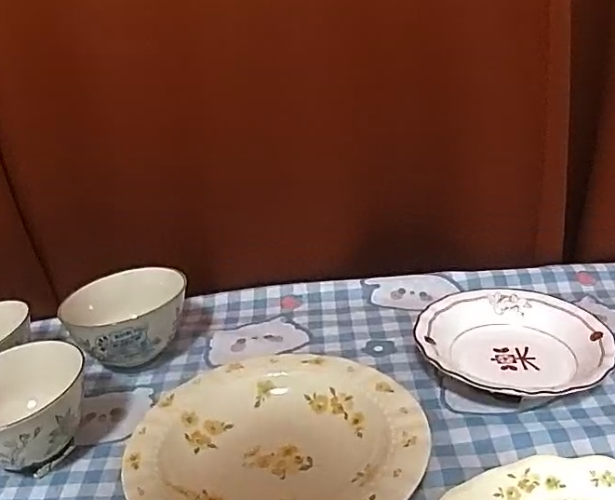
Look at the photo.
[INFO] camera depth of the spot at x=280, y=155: 59cm
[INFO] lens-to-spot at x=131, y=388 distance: 49cm
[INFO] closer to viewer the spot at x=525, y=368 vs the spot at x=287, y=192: the spot at x=525, y=368
